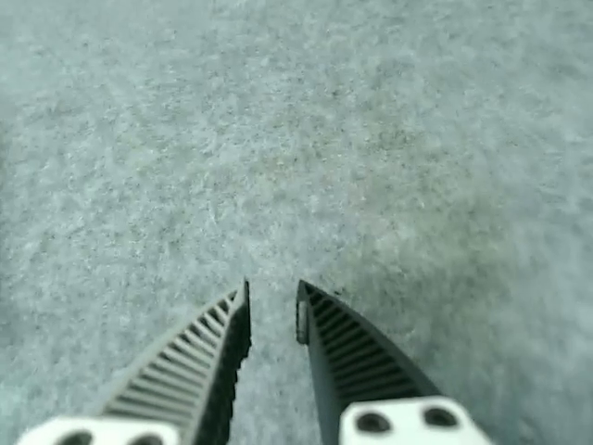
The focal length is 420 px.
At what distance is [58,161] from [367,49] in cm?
18.3

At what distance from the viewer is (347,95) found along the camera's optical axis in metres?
0.23

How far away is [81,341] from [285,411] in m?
0.09

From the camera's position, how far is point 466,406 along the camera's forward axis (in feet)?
0.49

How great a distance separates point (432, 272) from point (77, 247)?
0.17 meters

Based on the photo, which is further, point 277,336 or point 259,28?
point 259,28

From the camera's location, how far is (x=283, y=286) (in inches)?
7.14

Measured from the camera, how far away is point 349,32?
0.25 m

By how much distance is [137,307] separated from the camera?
18.7 centimetres

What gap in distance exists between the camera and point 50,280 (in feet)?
0.66

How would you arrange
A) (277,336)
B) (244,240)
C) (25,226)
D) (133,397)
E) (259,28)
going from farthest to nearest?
1. (259,28)
2. (25,226)
3. (244,240)
4. (277,336)
5. (133,397)

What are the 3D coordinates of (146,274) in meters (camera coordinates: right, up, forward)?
(-0.064, -0.026, 0.194)

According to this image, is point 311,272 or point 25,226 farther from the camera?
point 25,226

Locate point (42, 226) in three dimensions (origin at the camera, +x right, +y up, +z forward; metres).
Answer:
(-0.125, -0.004, 0.216)

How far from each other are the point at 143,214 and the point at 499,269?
16.4 centimetres

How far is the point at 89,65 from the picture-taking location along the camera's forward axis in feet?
0.88

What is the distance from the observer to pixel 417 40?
0.771ft

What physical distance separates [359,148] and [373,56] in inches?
2.49

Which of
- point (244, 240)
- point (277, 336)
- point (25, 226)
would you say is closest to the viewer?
point (277, 336)

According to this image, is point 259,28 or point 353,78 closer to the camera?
point 353,78

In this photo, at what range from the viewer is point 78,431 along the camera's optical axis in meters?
0.07

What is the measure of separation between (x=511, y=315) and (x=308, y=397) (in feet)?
0.28

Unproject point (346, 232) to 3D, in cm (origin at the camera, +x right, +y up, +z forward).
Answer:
(2.7, -0.6, 18.9)
